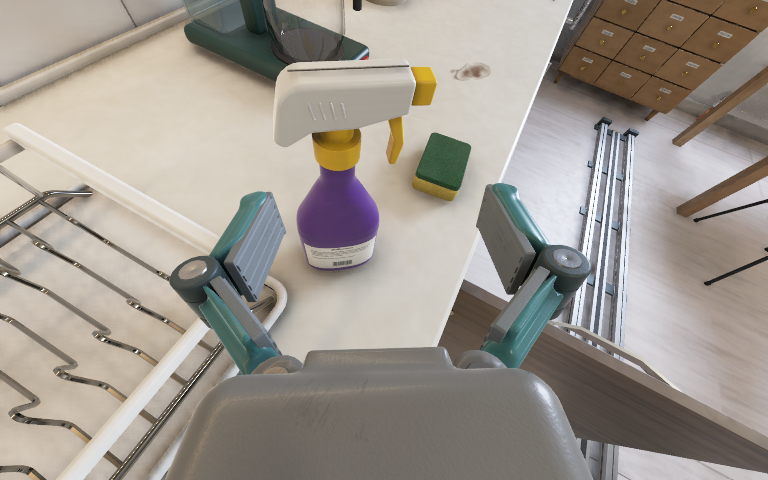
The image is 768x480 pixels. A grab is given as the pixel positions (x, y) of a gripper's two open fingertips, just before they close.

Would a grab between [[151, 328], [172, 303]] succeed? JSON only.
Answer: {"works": false, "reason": "misses"}

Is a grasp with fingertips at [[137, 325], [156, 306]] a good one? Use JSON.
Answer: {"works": false, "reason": "slips"}

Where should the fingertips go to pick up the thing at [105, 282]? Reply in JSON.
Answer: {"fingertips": [[96, 293], [120, 272]]}

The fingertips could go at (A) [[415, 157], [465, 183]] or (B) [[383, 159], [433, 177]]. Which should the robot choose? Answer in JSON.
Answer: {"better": "A", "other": "finger_hits_object"}

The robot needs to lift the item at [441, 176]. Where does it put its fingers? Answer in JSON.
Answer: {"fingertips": [[413, 161], [467, 179]]}

